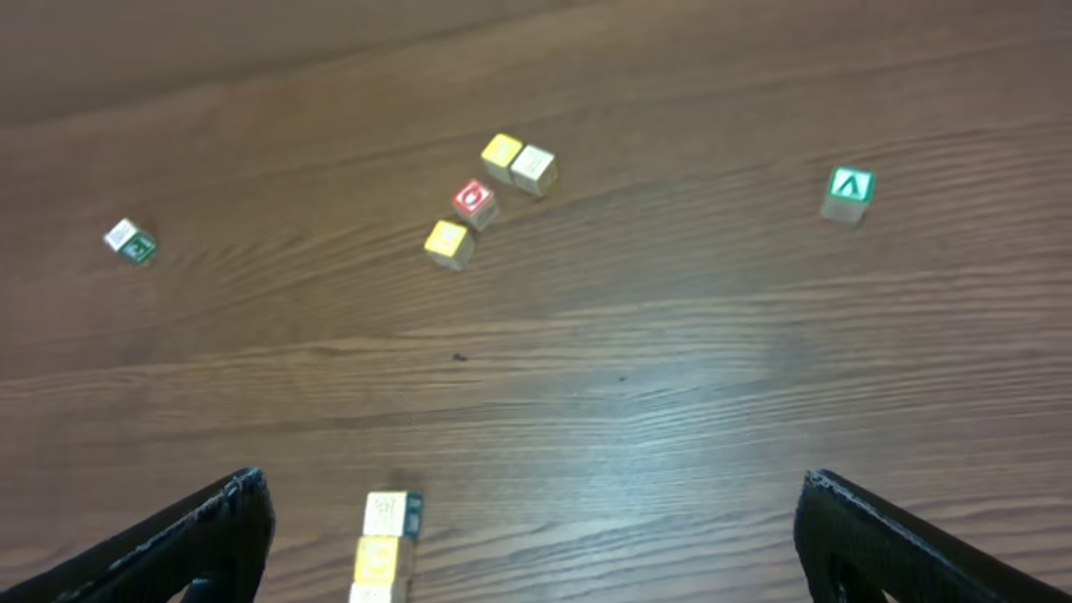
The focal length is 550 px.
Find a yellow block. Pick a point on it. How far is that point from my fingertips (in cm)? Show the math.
Where the fingertips would meet: at (530, 498), depth ≈ 9.5 cm
Yellow block: at (386, 551), depth ≈ 38.1 cm
Ahead = object depth - fingertip depth = 38.1 - 9.5 = 28.6 cm
Right of the fingertips ≈ -10.2 cm
Down from the fingertips ≈ 14.3 cm
Distance = √(ahead² + right² + down²) = √(28.6² + (-10.2)² + 14.3²) = 33.6 cm
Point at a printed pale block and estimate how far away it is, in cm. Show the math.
Position in the image: (392, 510)
Edges: (366, 511), (421, 516)
Size in the image = √((421 - 366)² + (516 - 511)²) = 55 px
Real size ≈ 4.0 cm
Depth = focal length · real size / size in the image = 550 · 4.0 / 55 = 40.0 cm
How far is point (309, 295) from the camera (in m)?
0.52
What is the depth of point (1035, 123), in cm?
43.2
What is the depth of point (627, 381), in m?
0.42
